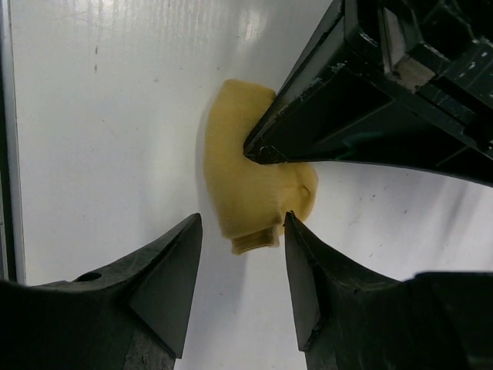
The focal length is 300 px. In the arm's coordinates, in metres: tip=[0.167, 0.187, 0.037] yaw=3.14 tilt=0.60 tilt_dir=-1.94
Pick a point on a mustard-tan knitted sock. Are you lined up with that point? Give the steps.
Mustard-tan knitted sock: at (252, 194)
Where the gripper would land if lowered vertically: (236, 209)
Offset right in the picture ≈ 0.008 m
Offset up in the picture ≈ 0.008 m
Picture right, in the arm's axes = (cos(yaw), sin(yaw)) = (cos(3.14), sin(3.14)) = (-1.000, 0.002)
Picture up, in the arm's axes = (-sin(yaw), cos(yaw)) = (-0.002, -1.000)
Move = offset right * picture right + offset up * picture up = 0.008 * (-1.000, 0.002) + 0.008 * (-0.002, -1.000) = (-0.008, -0.008) m
Goal = tip + move = (0.167, 0.187) + (-0.008, -0.008) = (0.159, 0.179) m
Distance to move = sqrt((-0.008)^2 + (-0.008)^2) = 0.011 m
Lined up (within 0.02 m)? 0.011 < 0.02, so yes
